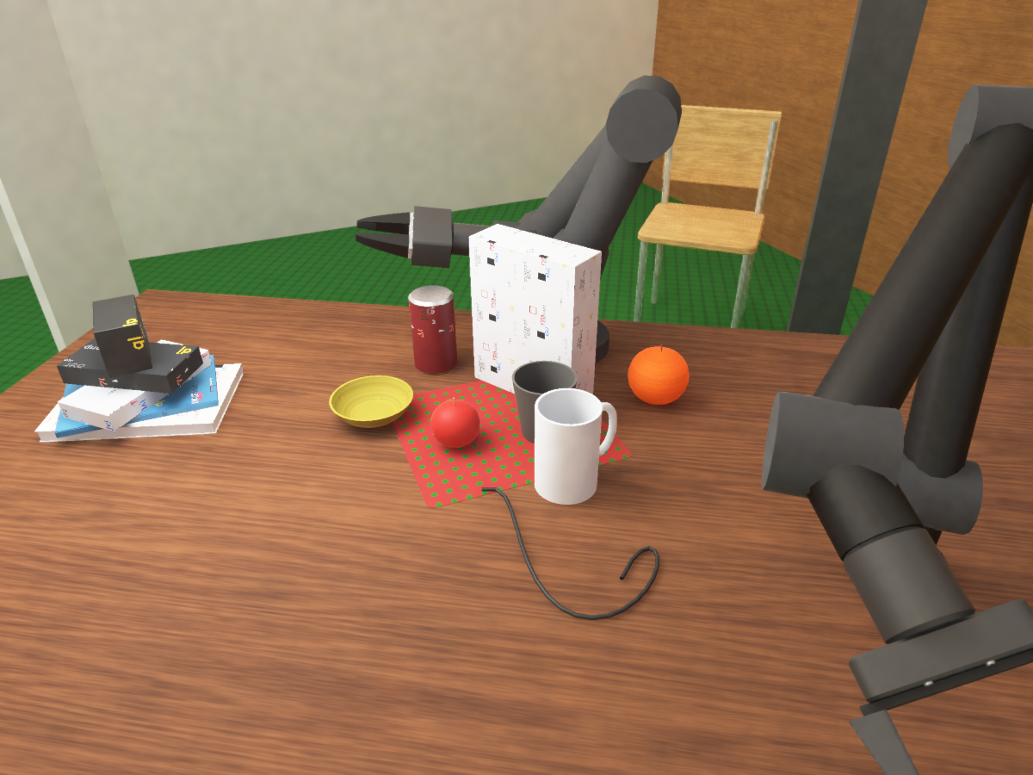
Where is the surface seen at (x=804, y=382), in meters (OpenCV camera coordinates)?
(0.428, -0.007, 1.073)

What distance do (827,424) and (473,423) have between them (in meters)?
0.52

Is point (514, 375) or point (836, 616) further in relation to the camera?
point (514, 375)

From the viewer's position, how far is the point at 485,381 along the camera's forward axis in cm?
107.9

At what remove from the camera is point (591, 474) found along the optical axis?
0.84 meters

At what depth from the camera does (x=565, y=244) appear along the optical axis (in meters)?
0.94

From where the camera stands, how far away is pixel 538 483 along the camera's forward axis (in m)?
0.86

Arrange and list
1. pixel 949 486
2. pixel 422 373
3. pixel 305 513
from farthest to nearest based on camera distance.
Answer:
1. pixel 422 373
2. pixel 305 513
3. pixel 949 486

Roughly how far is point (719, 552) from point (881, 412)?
352 mm

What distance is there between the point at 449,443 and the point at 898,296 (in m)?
0.56

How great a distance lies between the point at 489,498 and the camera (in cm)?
86.0

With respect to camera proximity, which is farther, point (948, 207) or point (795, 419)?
point (948, 207)

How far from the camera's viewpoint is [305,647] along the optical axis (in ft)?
2.24

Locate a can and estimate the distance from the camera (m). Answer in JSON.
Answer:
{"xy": [433, 329], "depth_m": 1.051}

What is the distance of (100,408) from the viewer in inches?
36.69

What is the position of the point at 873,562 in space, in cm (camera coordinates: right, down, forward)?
(21.4, 10.5, 43.3)

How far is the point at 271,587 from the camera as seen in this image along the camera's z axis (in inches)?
29.34

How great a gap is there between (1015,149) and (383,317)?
0.94m
